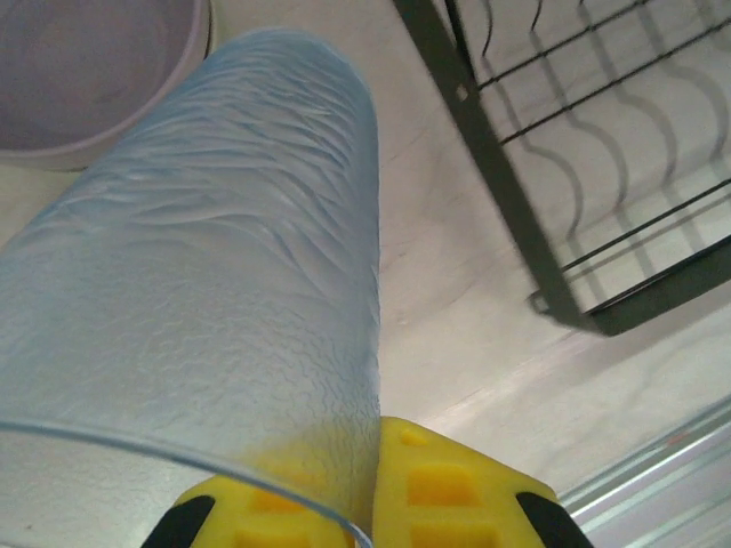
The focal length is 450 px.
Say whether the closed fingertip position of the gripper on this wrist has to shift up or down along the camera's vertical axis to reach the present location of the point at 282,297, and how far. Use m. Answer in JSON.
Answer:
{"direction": "up", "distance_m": 0.032}

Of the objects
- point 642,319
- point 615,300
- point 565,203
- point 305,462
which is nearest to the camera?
point 305,462

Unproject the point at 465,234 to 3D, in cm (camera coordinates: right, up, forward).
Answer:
(7.2, 2.8, 30.5)

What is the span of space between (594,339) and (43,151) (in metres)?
0.338

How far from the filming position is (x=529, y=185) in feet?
1.001

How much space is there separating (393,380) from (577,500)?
0.510ft

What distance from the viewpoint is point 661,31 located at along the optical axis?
303mm

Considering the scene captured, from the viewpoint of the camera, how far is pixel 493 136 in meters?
0.238

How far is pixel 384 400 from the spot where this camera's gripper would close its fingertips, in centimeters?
22.2

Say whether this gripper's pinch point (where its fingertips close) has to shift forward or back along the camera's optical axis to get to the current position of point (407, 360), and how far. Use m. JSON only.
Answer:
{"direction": "forward", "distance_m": 0.214}

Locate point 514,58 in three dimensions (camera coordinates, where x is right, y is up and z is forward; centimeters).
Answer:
(10.5, 14.7, 30.1)

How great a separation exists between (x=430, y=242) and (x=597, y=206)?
0.391ft

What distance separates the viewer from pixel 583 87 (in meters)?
0.303

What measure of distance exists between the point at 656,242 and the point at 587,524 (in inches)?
7.99

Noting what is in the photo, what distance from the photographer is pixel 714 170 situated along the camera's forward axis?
1.010 feet

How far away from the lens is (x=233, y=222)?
0.248 ft

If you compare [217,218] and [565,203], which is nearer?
[217,218]

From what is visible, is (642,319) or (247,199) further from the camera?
(642,319)

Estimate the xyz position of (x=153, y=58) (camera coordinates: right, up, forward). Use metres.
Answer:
(-0.116, 0.123, 0.252)

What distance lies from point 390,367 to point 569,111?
213 millimetres

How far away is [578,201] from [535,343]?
4.01 inches

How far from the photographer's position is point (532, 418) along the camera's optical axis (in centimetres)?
31.1

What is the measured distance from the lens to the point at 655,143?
0.306 metres

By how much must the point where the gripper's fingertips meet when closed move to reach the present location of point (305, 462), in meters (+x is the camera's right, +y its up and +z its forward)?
(-0.008, 0.010, -0.032)

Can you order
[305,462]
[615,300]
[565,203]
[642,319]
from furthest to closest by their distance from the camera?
1. [565,203]
2. [615,300]
3. [642,319]
4. [305,462]

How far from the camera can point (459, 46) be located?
0.296 metres
